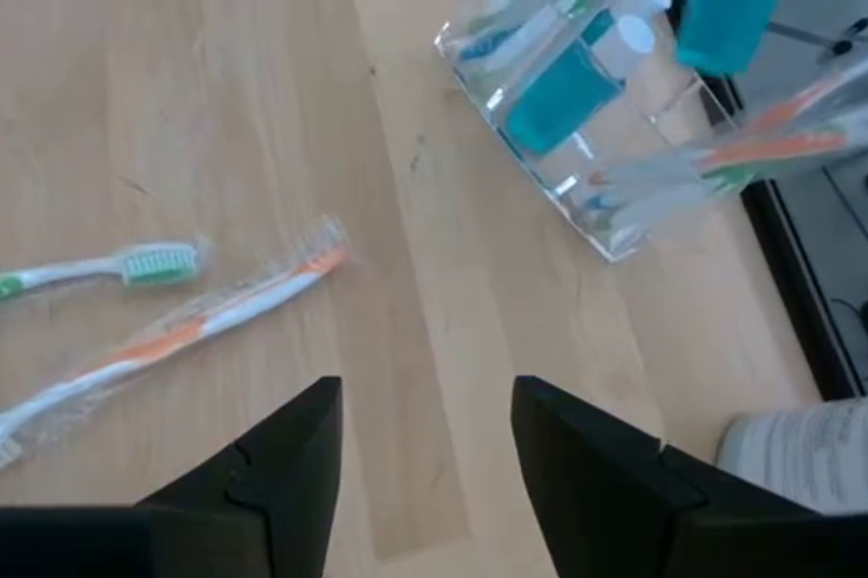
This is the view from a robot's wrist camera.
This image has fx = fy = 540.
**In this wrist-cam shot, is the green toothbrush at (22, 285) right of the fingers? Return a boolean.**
false

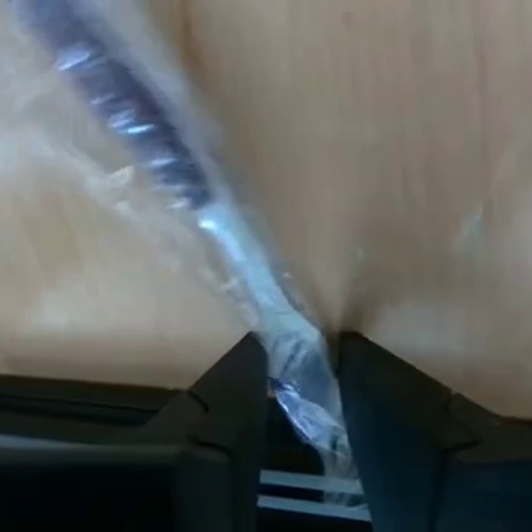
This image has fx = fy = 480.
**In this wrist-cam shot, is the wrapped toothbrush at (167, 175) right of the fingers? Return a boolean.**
false

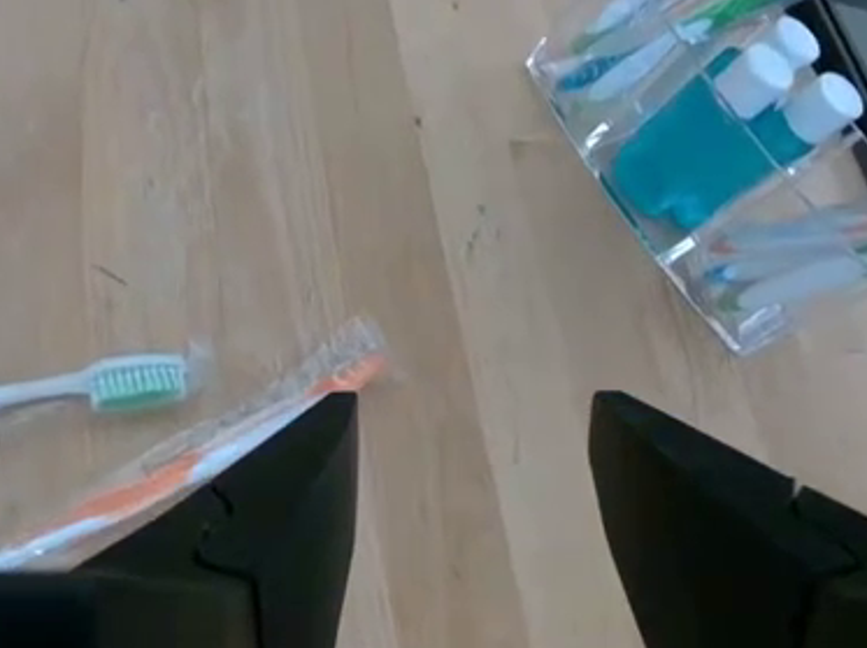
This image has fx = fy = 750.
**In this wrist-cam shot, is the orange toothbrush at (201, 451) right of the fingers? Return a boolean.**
false

